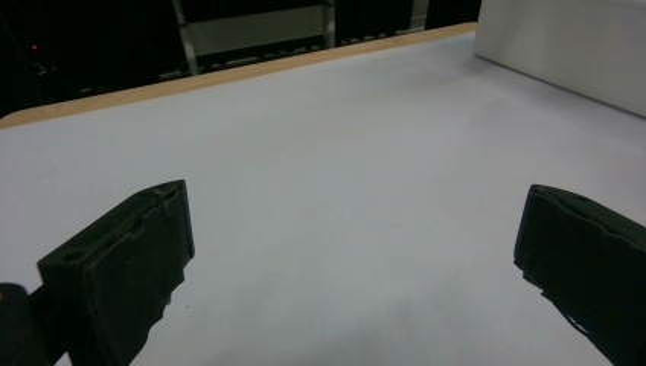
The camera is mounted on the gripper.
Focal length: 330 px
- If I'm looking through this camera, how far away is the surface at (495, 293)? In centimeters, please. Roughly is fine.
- 18 cm
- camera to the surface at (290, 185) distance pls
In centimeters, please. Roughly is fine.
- 25 cm
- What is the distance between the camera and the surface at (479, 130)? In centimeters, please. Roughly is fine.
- 31 cm
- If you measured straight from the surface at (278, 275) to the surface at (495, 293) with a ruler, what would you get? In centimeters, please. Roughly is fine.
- 12 cm
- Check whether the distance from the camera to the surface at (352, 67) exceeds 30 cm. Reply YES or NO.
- YES
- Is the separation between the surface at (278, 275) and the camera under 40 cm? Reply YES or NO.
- YES
